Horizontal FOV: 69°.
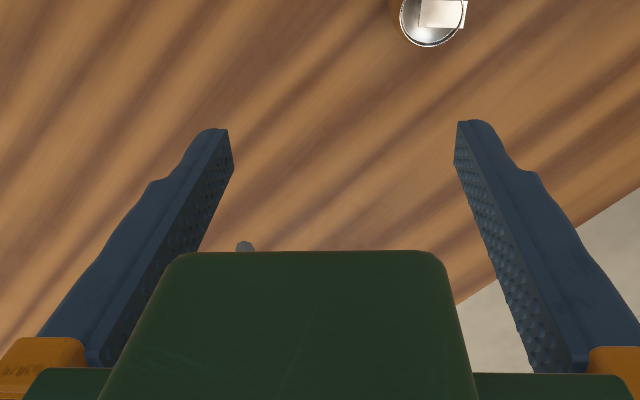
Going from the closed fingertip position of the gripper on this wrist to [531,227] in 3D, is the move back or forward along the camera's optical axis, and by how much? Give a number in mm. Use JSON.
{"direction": "back", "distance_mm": 63}

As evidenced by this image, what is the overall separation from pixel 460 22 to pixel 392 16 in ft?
0.12

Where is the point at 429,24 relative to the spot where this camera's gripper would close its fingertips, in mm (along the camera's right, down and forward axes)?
(50, -73, 77)

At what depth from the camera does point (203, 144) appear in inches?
6.05

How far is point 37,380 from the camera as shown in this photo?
6.5cm

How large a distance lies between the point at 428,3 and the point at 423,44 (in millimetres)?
21

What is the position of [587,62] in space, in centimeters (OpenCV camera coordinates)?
(17.4, -8.9, 30.0)

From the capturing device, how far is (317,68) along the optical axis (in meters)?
0.32

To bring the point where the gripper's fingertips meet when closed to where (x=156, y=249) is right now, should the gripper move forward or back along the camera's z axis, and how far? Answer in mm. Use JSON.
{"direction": "back", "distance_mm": 60}

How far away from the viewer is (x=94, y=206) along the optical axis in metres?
0.39

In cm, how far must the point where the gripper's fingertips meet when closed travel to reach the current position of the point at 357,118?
17.0

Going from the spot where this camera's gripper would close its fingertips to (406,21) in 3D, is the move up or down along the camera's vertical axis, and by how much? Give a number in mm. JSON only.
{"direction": "up", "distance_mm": 75}

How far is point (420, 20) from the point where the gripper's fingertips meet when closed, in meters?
0.12

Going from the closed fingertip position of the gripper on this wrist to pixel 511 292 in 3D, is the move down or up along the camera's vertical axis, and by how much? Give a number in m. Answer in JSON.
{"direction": "down", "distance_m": 0.041}

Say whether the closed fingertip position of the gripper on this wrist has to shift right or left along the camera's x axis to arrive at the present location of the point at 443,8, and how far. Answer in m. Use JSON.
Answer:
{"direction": "right", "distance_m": 0.057}

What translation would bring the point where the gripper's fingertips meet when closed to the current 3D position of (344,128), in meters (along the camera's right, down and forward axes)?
(0.010, -0.032, 0.169)

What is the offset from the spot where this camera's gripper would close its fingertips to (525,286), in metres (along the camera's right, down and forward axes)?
(0.035, 0.038, -0.071)

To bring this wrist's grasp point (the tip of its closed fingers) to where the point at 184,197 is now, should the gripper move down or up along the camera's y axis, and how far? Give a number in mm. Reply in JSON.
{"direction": "down", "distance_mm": 19}

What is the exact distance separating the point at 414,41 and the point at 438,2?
22 millimetres

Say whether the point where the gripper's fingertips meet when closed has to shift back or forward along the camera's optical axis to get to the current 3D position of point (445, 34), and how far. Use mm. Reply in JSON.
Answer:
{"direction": "forward", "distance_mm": 80}
